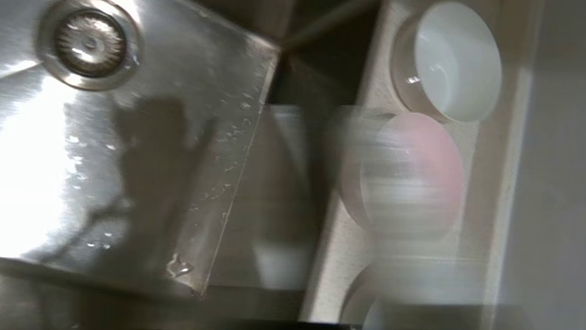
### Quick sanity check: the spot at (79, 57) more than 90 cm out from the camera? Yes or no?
no

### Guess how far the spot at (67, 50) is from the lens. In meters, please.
around 0.491 m

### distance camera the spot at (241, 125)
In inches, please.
around 23.8 in

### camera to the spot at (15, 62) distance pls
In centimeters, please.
around 46.3 cm

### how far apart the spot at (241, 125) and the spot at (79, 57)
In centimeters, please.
around 22.9 cm

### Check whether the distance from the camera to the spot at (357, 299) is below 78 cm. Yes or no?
yes

